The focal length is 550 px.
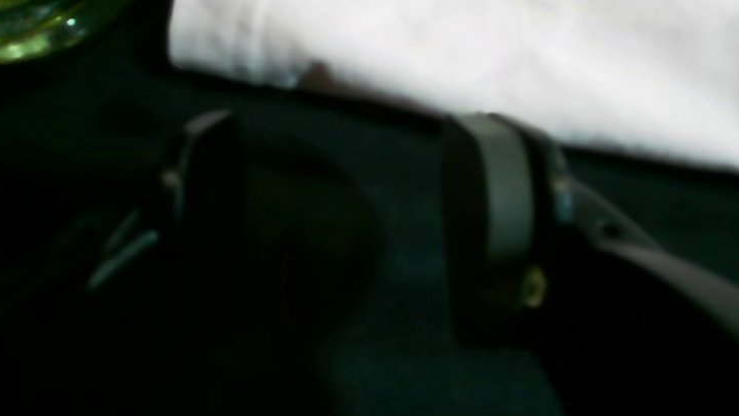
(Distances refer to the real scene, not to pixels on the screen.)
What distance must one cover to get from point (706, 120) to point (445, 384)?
9.0 centimetres

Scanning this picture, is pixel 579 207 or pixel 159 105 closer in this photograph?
pixel 579 207

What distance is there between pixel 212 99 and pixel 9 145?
0.207ft

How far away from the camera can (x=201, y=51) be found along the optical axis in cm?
14.5

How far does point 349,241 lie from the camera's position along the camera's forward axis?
144 millimetres

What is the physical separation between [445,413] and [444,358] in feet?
0.040

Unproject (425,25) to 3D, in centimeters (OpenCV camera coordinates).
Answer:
(1.5, -4.9, 14.4)

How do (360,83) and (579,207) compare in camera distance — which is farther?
(360,83)

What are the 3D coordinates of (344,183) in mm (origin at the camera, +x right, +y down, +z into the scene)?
(-7, -7, 147)

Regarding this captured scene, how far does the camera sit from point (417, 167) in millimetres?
146

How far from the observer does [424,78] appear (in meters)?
0.140

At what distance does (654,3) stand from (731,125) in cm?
3.7

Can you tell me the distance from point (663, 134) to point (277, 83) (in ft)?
0.327

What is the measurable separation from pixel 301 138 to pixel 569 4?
80 millimetres

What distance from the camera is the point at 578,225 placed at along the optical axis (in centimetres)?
8.3

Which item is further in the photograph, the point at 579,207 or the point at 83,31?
the point at 83,31

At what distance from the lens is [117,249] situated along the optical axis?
77 mm

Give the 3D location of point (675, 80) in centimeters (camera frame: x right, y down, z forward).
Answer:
(7.6, -3.2, 13.7)

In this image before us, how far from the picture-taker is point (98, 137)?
15.7 cm

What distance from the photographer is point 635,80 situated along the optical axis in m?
0.138

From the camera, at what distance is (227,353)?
0.141 metres
